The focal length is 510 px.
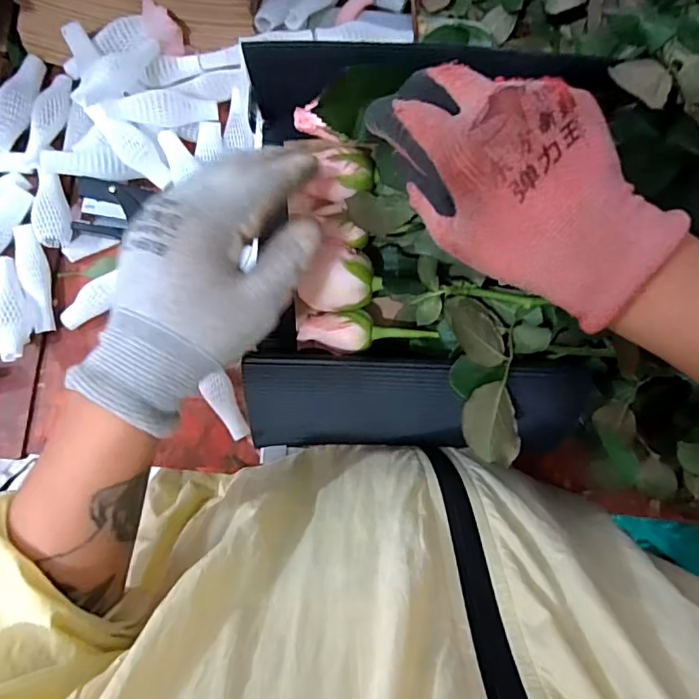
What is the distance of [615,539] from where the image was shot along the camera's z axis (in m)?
0.275

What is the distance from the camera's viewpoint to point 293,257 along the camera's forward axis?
25.0 centimetres

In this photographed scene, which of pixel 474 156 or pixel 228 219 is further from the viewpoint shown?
pixel 228 219

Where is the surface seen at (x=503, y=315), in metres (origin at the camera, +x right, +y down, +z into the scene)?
(0.097, -0.022, 0.316)

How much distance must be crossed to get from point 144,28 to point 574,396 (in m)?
0.460

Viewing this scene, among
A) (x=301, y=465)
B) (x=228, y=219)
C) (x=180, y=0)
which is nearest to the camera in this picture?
(x=228, y=219)

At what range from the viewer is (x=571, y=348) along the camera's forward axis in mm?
333

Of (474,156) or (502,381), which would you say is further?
(502,381)

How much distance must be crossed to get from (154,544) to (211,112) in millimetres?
368

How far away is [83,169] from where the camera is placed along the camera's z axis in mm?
451

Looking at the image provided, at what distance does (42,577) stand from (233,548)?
3.20 inches

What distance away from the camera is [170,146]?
450 millimetres

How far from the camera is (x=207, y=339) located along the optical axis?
9.20 inches

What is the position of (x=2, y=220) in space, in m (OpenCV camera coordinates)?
(-0.296, -0.111, 0.444)

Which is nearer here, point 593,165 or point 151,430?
point 593,165

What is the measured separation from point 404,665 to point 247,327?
0.492ft

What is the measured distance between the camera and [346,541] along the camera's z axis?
0.829 feet

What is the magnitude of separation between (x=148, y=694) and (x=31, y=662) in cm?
9.4

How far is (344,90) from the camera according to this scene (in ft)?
0.849

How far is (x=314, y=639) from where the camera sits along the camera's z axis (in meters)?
0.200

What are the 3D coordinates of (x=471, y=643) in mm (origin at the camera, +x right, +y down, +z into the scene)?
(47, 111, 195)

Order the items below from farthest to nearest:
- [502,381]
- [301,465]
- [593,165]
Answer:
[301,465], [502,381], [593,165]

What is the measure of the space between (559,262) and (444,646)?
15.7 centimetres
